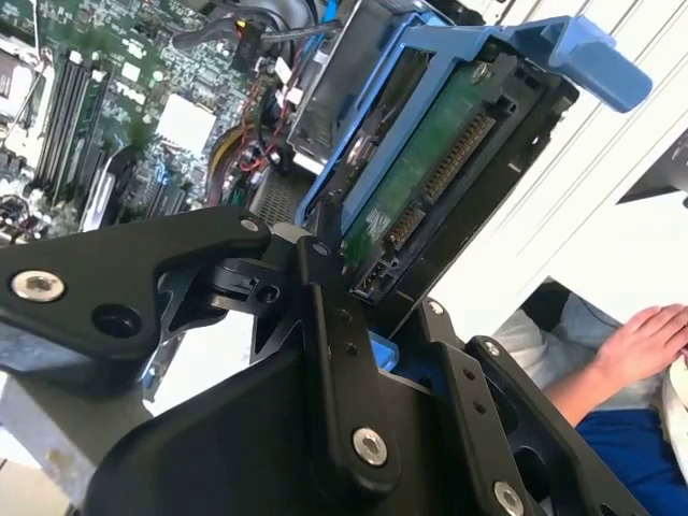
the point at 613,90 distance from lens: 8.9 cm
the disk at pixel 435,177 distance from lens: 11.2 cm
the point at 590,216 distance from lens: 53.2 cm
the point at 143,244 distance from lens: 8.4 cm
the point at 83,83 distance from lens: 39.3 cm
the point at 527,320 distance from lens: 94.0 cm
